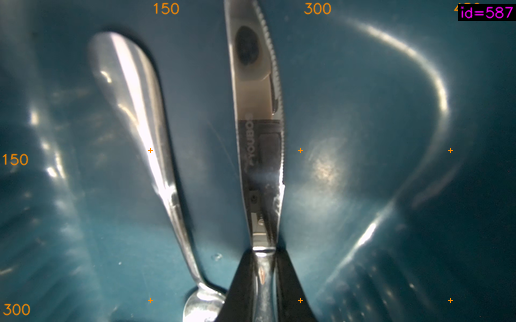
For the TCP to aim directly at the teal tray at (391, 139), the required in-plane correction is 0.044 m right and 0.066 m up.
